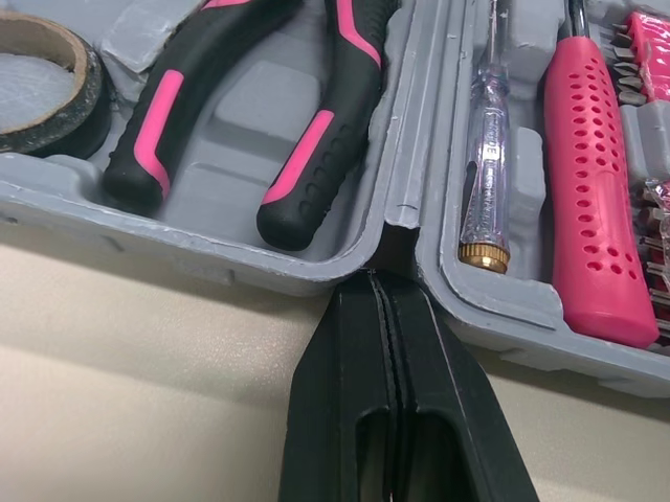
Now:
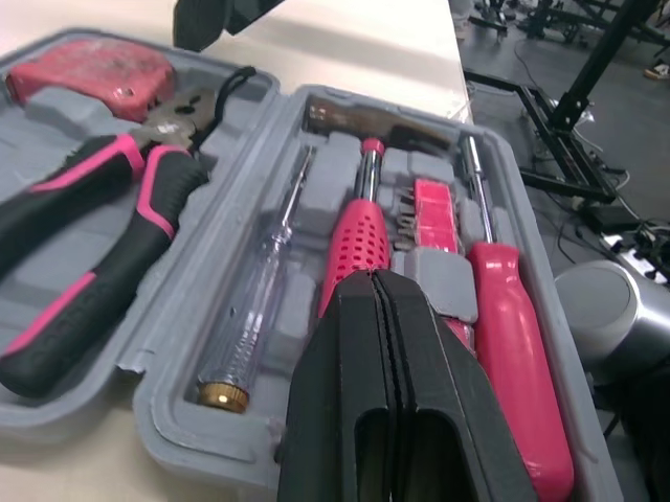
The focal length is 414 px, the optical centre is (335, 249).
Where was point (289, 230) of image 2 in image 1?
[506, 72]
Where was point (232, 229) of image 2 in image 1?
[454, 66]
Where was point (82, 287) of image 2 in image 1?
[325, 127]
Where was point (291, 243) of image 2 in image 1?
[507, 88]
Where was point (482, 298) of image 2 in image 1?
out of view
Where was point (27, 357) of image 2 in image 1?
[293, 205]
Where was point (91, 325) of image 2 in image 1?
[339, 173]
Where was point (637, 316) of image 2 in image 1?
out of view
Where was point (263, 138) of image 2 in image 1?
out of view
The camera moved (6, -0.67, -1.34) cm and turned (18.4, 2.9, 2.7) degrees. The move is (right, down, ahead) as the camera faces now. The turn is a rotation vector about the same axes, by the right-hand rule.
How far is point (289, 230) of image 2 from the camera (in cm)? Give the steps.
In image 1: (506, 72)
Lens distortion: small
Without the rotation = (506, 72) rotated by (-18.4, -2.9, -2.7) degrees = (465, 210)
Disparity in x = 465 - 289 = 176 px
Pixels from centre = 465 - 335 = 130 px
Depth = (focal length · move right - pixels from centre · move ahead) / disparity = (414 · 6 - 130 · (-1.34)) / 176 = (2484 - (-174.2)) / 176 = 2658.2 / 176 = 15.1 cm
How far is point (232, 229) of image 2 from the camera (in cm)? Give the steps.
In image 1: (454, 66)
Lens distortion: small
Without the rotation = (454, 66) rotated by (-18.4, -2.9, -2.7) degrees = (418, 206)
Disparity in x = 418 - 232 = 186 px
Pixels from centre = 418 - 335 = 83 px
Depth = (focal length · move right - pixels from centre · move ahead) / disparity = (414 · 6 - 83 · (-1.34)) / 186 = (2484 - (-111.22)) / 186 = 2595.22 / 186 = 14.0 cm
